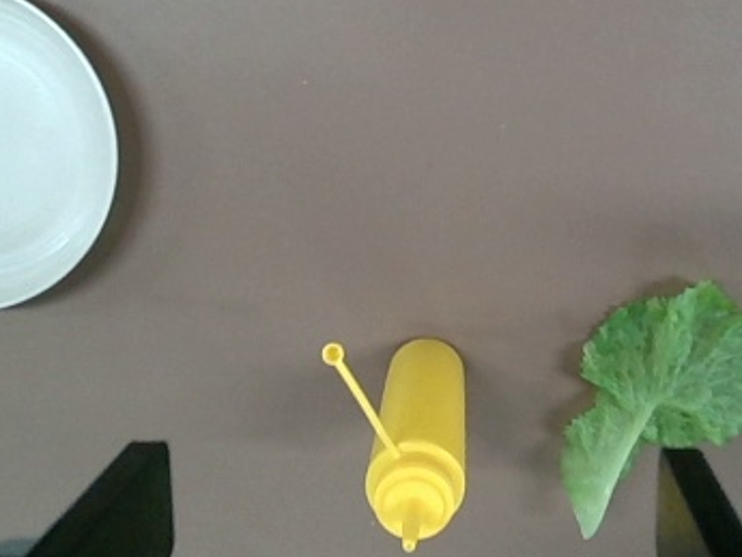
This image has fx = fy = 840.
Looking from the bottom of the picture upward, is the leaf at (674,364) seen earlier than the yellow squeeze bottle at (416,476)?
no

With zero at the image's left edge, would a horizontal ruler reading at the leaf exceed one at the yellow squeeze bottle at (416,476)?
yes

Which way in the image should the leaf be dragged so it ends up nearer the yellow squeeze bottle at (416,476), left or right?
left

